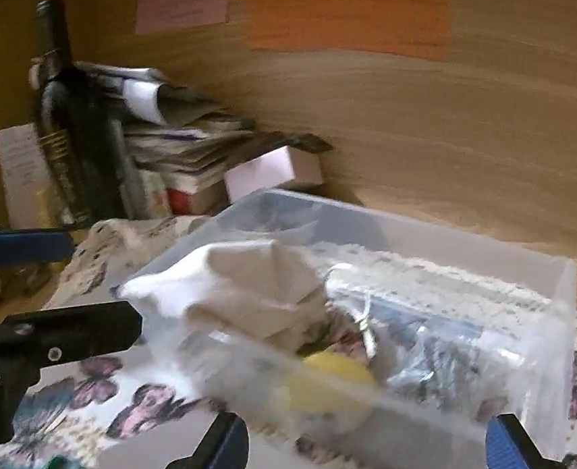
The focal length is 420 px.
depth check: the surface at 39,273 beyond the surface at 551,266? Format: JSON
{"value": true}
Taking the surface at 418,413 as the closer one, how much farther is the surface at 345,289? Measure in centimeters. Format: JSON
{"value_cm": 19.4}
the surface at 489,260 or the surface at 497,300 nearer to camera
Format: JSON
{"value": "surface at 489,260"}
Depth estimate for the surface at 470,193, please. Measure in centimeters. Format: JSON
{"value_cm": 37.2}
